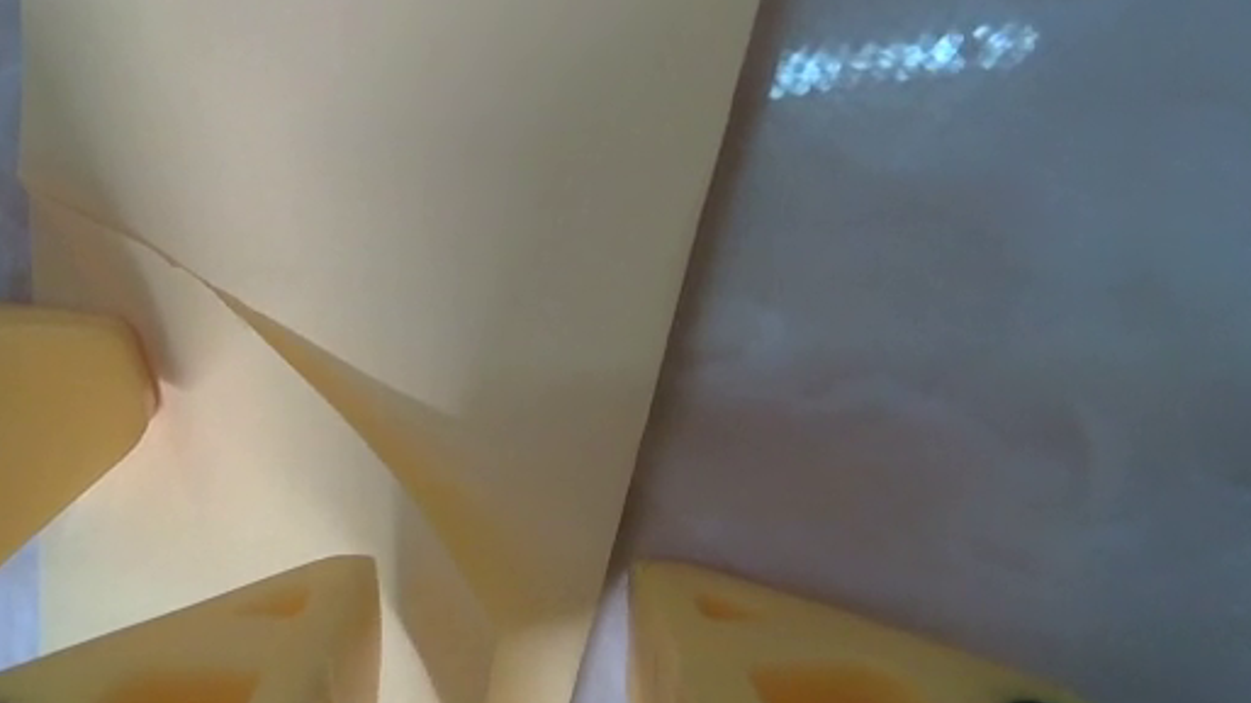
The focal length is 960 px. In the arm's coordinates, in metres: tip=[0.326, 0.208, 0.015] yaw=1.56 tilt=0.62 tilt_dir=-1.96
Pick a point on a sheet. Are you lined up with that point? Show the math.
Sheet: at (402, 10)
Spot straight below the gripper: (522, 585)
Offset right in the image ≈ -0.013 m
Offset up in the image ≈ 0.057 m
Image right, in the arm's axes = (cos(yaw), sin(yaw)) = (cos(1.56), sin(1.56)) = (0.011, 1.000)
Image up, in the arm's axes = (-sin(yaw), cos(yaw)) = (-1.000, 0.011)
Move = offset right × image right + offset up × image up = -0.013 × (0.011, 1.000) + 0.057 × (-1.000, 0.011) = (-0.057, -0.012) m
Goal = tip + move = (0.326, 0.208) + (-0.057, -0.012) = (0.269, 0.196) m
Distance to move = √((-0.057)² + (-0.012)²) = 0.058 m
Lined up (within 0.02 m)? 0.058 ≥ 0.02, so no
